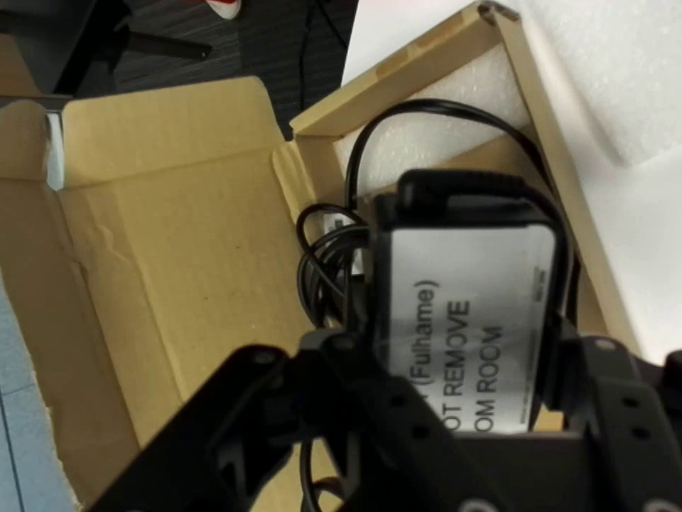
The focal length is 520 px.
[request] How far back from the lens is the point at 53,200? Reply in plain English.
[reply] About 20.5 centimeters.
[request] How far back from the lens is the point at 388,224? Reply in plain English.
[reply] About 12.7 centimeters.
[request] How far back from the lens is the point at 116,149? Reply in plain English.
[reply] About 22.2 centimeters.
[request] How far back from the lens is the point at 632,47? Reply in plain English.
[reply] About 21.2 centimeters.
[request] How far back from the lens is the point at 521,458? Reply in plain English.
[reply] About 9.0 centimeters.
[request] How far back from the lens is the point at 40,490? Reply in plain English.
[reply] About 193.3 centimeters.
